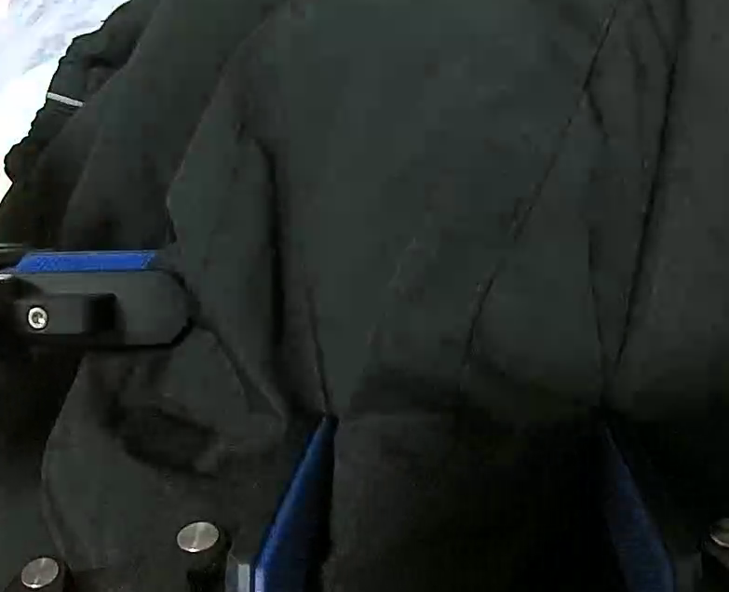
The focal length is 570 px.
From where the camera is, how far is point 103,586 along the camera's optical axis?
0.229 feet

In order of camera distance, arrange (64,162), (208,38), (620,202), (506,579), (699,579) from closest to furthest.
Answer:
1. (699,579)
2. (506,579)
3. (620,202)
4. (208,38)
5. (64,162)

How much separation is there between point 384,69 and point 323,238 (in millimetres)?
44

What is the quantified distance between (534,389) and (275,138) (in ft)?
0.27

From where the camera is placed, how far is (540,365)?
0.10 metres

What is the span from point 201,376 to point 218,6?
0.11 m

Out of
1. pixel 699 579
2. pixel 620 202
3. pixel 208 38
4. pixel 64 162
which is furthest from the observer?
pixel 64 162

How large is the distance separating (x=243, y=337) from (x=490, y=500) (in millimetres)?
62

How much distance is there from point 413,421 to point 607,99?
0.08 meters

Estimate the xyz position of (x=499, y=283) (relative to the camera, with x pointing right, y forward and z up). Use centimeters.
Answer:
(2.6, 11.0, 0.2)

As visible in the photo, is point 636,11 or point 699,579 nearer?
point 699,579

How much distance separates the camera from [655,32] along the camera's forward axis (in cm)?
11.9

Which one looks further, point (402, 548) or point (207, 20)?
point (207, 20)

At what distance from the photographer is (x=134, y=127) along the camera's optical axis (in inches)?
6.28

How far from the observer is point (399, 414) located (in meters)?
0.11

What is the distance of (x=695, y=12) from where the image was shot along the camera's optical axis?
11.9cm

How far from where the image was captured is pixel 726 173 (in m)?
0.11

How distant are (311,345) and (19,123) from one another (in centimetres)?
30.1

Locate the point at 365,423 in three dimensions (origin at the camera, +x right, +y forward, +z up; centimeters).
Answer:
(0.0, 10.8, -2.4)

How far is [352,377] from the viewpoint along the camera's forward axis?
11.4 centimetres

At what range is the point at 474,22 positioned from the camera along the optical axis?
0.13m

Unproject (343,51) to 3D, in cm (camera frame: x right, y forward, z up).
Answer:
(-0.7, 13.3, 6.0)

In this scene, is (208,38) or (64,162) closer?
(208,38)
